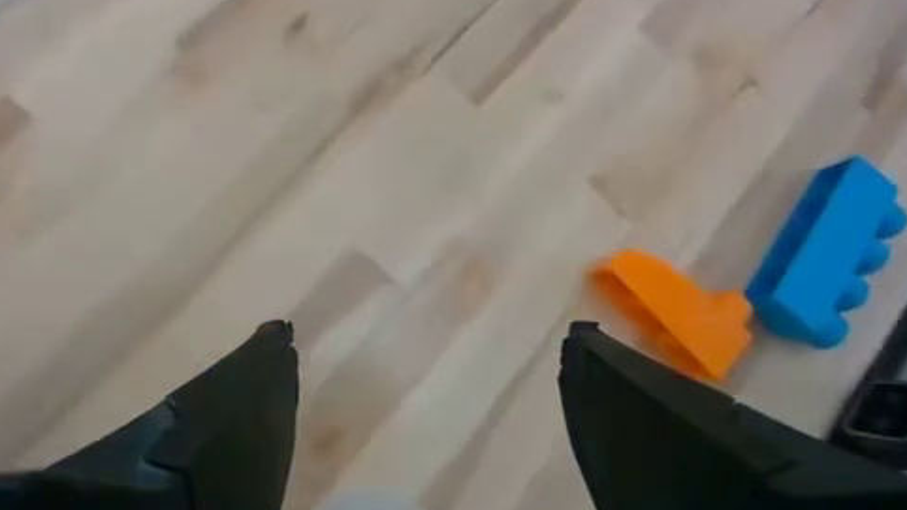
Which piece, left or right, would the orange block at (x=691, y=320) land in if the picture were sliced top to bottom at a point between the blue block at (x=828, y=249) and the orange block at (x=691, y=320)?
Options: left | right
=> left
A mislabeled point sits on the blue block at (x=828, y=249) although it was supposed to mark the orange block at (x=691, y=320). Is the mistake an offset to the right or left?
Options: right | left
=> right
